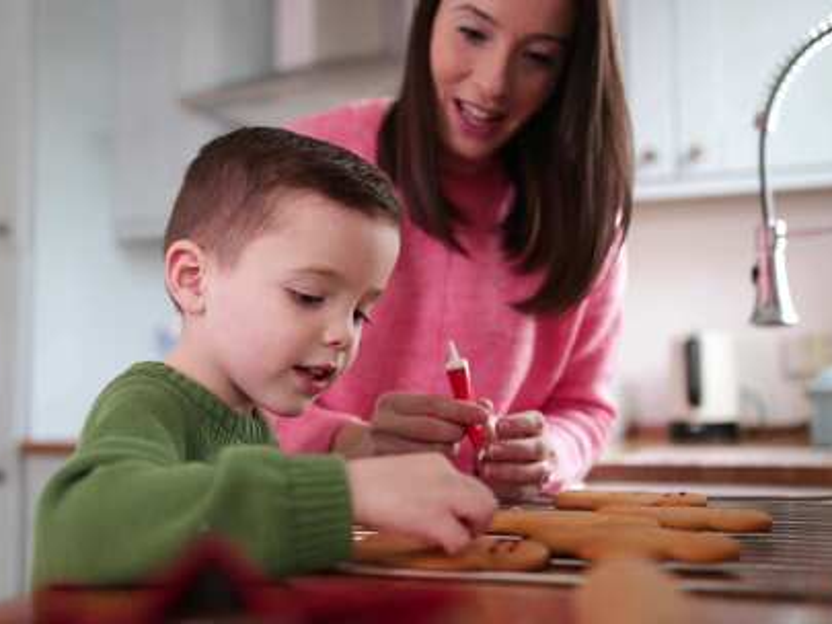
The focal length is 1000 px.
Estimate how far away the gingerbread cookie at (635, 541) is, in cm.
58.2
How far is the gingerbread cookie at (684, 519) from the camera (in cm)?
69.3
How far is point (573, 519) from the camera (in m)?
0.675
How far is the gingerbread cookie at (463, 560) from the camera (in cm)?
56.9
